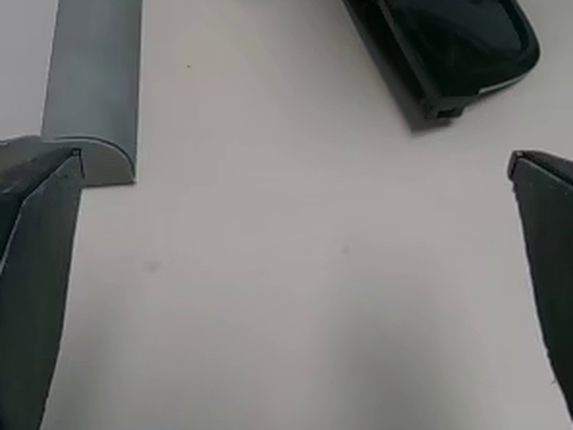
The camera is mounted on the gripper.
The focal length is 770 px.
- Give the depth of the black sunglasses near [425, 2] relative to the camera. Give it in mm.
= 224
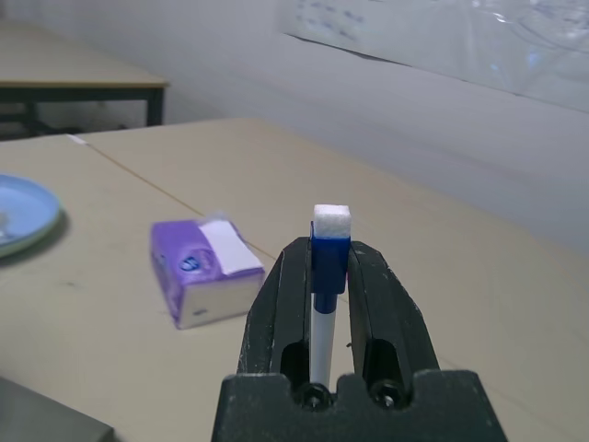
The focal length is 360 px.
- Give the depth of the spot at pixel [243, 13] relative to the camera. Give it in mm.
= 1523
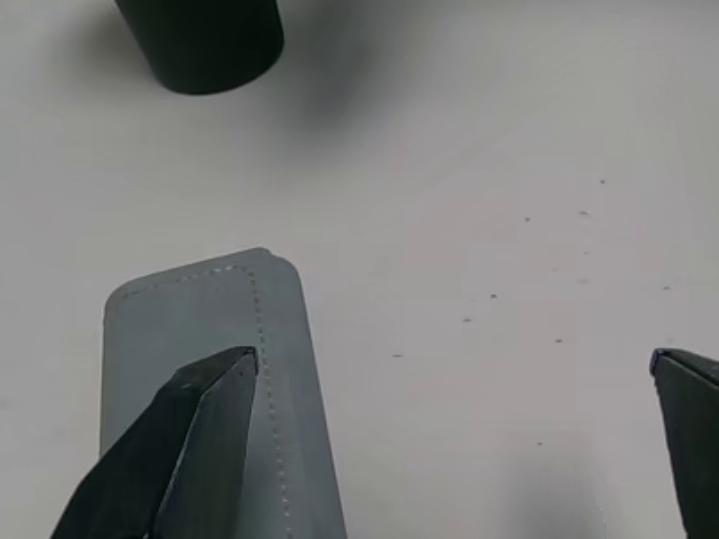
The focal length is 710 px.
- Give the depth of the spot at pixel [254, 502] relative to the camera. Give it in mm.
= 158
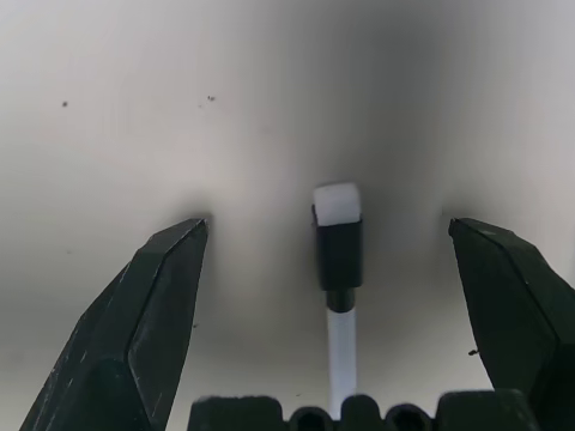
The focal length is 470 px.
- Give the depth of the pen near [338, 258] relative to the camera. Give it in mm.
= 125
